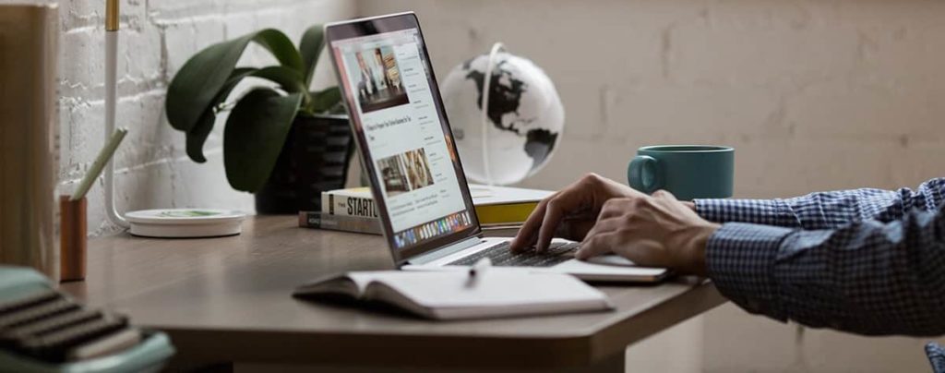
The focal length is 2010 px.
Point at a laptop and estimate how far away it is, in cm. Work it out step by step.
Location: (427, 157)
Opposite edges: (325, 27), (583, 279)
Span in the image = sqrt((583 - 325)**2 + (279 - 27)**2) = 361 px
Physical span ~ 33.6 cm
Depth = focal length * physical span / span in the image = 2010 * 33.6 / 361 = 187.1 cm
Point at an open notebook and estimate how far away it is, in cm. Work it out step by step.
Location: (464, 294)
Opposite edges: (297, 288), (605, 296)
Span in the image = sqrt((605 - 297)**2 + (296 - 288)**2) = 308 px
Physical span ~ 25.1 cm
Depth = focal length * physical span / span in the image = 2010 * 25.1 / 308 = 163.8 cm
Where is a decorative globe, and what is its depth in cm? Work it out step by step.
Location: (505, 117)
Opposite edges: (485, 54), (520, 179)
Span in the image = sqrt((520 - 485)**2 + (179 - 54)**2) = 130 px
Physical span ~ 15.8 cm
Depth = focal length * physical span / span in the image = 2010 * 15.8 / 130 = 244.3 cm
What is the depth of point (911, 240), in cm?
168.9
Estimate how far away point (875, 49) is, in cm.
276.3
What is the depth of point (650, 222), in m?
1.82
